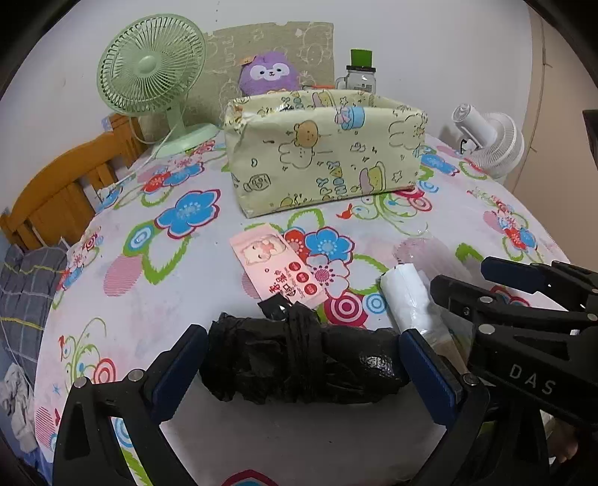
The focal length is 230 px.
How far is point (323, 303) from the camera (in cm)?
15.6
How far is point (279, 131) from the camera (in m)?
0.155
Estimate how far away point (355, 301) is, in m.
0.155
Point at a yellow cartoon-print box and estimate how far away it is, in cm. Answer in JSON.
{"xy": [318, 145], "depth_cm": 17.3}
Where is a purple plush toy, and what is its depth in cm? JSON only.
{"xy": [268, 71], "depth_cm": 38.5}
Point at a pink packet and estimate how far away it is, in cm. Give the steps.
Location: (275, 268)
Endpoints: (253, 285), (298, 256)
Size in the image = sqrt((298 - 253)^2 + (285 - 256)^2) = 54 px
Physical size ≈ 3.9 cm
Depth = focal length * physical size / size in the image = 230 * 3.9 / 54 = 16.6 cm
